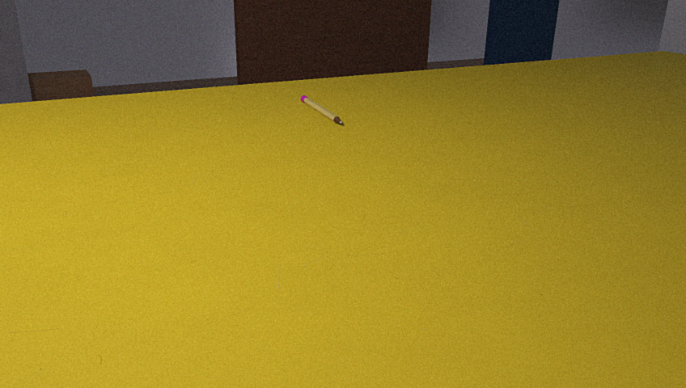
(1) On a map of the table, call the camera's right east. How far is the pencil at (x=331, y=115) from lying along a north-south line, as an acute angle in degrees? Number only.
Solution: 23
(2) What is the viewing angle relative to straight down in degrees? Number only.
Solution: 68
